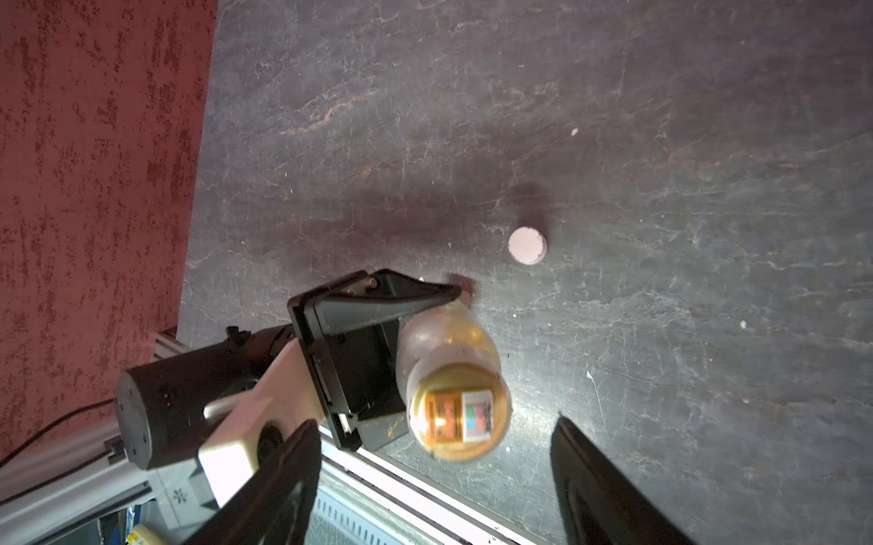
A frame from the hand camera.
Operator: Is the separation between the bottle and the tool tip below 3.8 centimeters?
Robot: Yes.
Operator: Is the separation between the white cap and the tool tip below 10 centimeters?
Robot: No.
